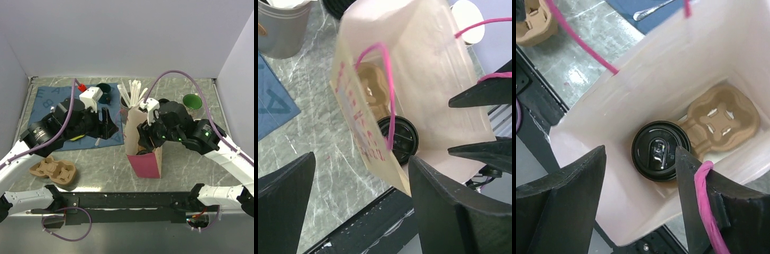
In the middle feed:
- Work out how far the lid near (398, 137) is from the camera's viewpoint.
- Estimated at 38.9 cm.
- Find which of the point at (417, 235) and the bag near (416, 68) lies farther from the camera.
- The point at (417, 235), I'd say.
- Has the point at (413, 63) got more than 80 cm of space between it and the camera? Reply YES or NO.
- NO
- Which of the point at (261, 114) and the point at (458, 195) is at the front, depth-wise?
- The point at (458, 195) is in front.
- Which is at less depth: the point at (341, 213) or the point at (404, 46)?
- Looks like the point at (404, 46).
- Please verify whether the lens is less than 40 cm from the point at (500, 24). Reply YES or NO.
- NO
- Estimate how far the bag near (416, 68) lies from the lid near (398, 137) in the physical scene.
- Looks like 11.9 cm.
